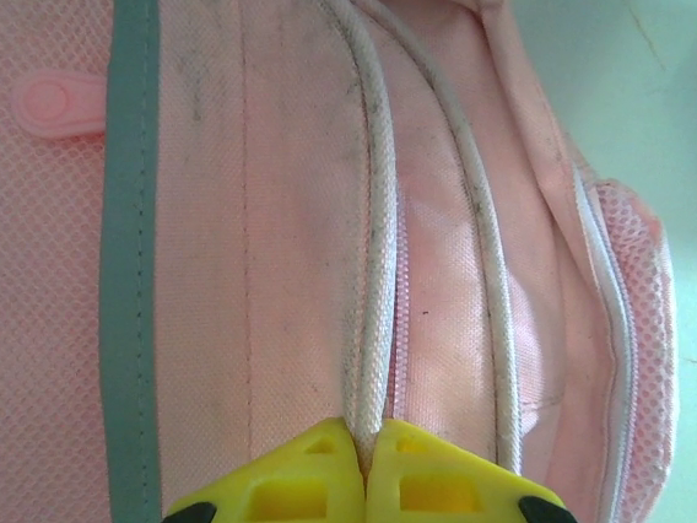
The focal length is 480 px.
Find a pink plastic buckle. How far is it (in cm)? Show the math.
Position in the image: (55, 103)
Edge pixels: (11, 102), (104, 105)
Size in pixels = sqrt((104 - 11)**2 + (105 - 102)**2) = 93 px
Actual size ~ 1.8 cm
Depth = focal length * actual size / size in pixels = 480 * 1.8 / 93 = 9.3 cm
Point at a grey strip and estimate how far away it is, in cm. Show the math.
Position in the image: (131, 109)
Edge pixels: (101, 269), (152, 269)
Size in pixels = 152 - 101 = 51 px
Actual size ~ 1.0 cm
Depth = focal length * actual size / size in pixels = 480 * 1.0 / 51 = 9.4 cm
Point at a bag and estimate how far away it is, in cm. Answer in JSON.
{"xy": [357, 226], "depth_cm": 9.6}
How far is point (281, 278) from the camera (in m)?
0.105
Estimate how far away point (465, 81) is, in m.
0.146
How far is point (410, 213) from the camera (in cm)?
11.5
